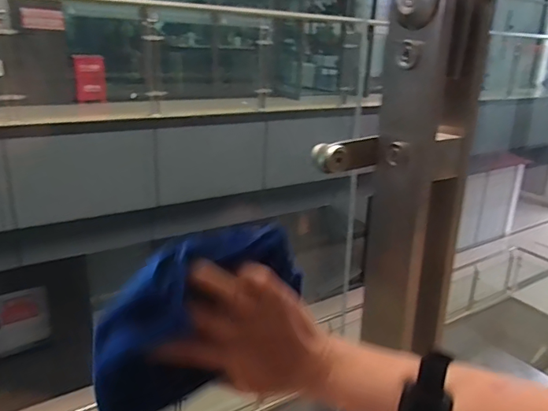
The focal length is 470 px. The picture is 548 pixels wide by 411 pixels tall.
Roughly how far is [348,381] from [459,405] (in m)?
0.082

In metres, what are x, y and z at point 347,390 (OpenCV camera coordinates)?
(0.058, 0.145, 0.367)

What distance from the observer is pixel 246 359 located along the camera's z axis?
37.0 cm

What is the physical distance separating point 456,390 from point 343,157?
8.06 inches

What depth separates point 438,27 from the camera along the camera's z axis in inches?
14.30

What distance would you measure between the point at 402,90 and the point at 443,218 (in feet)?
0.449

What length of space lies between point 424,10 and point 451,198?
17.4 cm

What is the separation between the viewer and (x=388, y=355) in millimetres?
372

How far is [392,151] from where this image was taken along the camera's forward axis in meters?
0.419

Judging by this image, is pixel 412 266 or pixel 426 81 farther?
pixel 412 266

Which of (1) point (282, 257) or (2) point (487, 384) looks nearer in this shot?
(2) point (487, 384)

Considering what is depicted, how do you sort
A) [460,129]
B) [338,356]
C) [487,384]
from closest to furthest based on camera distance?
[487,384], [338,356], [460,129]

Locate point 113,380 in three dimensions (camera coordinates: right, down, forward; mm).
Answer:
(-112, 123, 336)

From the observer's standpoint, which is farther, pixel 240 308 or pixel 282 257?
pixel 282 257

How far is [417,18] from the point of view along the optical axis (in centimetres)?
36.9

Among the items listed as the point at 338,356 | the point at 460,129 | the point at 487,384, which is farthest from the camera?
the point at 460,129

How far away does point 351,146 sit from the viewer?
1.378 feet

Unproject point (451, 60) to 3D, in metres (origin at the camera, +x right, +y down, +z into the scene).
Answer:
(0.148, -0.121, 0.381)

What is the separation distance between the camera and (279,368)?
373mm

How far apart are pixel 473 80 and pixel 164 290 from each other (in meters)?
0.308

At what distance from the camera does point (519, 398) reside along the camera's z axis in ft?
1.042

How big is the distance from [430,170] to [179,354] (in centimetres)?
25.6

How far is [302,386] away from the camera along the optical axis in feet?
1.234
